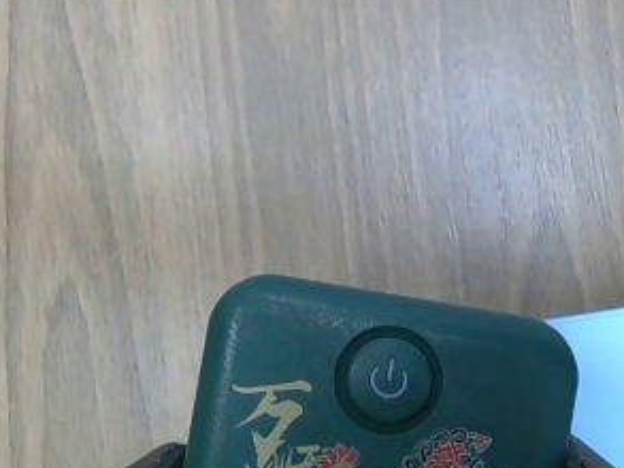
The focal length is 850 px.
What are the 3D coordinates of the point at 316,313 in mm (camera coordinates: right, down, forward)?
(1, 12, 125)

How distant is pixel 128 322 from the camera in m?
0.24

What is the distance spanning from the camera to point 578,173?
22.9 centimetres

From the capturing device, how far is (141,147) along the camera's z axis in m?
0.25

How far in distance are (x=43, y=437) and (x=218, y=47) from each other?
0.396 ft

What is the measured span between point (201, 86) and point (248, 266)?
0.05 m

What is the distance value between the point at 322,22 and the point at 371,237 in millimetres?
64

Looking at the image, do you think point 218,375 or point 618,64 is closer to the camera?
point 218,375

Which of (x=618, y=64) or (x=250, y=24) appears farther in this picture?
(x=250, y=24)

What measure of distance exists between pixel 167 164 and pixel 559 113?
4.36 inches

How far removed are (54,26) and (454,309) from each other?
182 mm

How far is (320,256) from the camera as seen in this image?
0.773 ft

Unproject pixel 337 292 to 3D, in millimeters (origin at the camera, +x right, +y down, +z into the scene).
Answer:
(4, 9, 128)

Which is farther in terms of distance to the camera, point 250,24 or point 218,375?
point 250,24

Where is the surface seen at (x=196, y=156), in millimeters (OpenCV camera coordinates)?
(-32, -21, 247)

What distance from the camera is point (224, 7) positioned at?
0.839 feet

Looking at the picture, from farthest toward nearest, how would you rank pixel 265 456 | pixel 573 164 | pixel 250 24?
1. pixel 250 24
2. pixel 573 164
3. pixel 265 456

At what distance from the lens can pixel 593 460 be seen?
4.82 inches

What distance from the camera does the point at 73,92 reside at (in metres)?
0.26

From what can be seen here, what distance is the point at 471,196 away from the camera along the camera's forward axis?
23.2 cm

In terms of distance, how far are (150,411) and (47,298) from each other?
0.04 meters

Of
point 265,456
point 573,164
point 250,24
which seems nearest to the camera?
point 265,456

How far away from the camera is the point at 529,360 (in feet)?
0.40
